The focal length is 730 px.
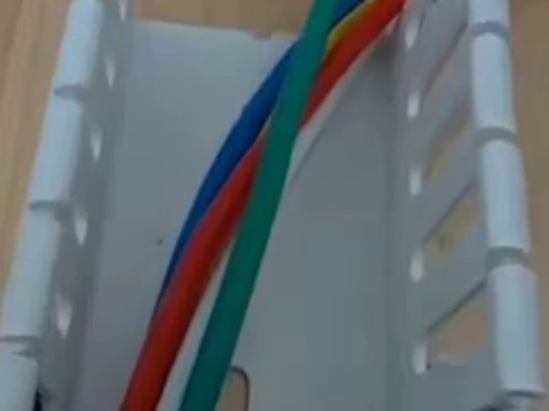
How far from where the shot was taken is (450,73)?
111 mm

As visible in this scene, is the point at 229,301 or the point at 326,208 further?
the point at 326,208

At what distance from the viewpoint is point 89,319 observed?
11.0 centimetres

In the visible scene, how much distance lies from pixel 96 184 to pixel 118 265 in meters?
0.014

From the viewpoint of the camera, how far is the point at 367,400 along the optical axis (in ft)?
0.362

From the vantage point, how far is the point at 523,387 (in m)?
0.077

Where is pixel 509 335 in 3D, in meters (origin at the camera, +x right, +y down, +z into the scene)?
(0.024, 0.014, 0.081)

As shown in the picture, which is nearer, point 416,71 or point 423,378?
point 423,378

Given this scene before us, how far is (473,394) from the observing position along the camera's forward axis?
84 millimetres

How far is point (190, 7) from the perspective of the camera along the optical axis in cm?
14.6

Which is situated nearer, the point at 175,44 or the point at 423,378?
the point at 423,378

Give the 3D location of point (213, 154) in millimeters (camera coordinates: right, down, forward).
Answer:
(-11, -9, 129)

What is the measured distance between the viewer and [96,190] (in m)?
0.112

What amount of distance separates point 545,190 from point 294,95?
1.96 inches

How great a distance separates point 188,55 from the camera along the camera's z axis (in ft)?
0.458

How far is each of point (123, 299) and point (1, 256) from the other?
23 millimetres

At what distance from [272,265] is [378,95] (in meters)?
0.038

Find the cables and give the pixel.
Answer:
(218,333)
